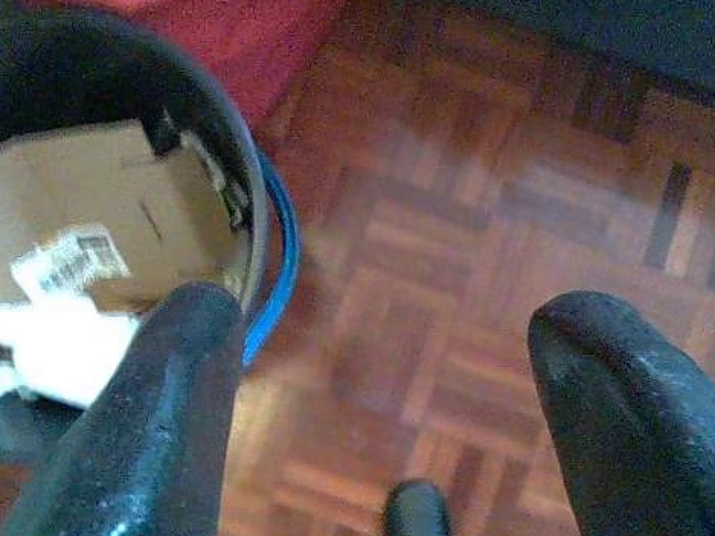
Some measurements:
What's the depth of the spot at column 380, row 449 in this frame (millimeters)? A rough figure will do. Digits only. -> 627
depth of the spot at column 479, row 399
Use millimeters. A rough figure will do. Digits only. -> 637
What's the distance to the spot at column 198, row 296 from the camera position (millimeters)? A rough figure will do. Digits only. -> 93
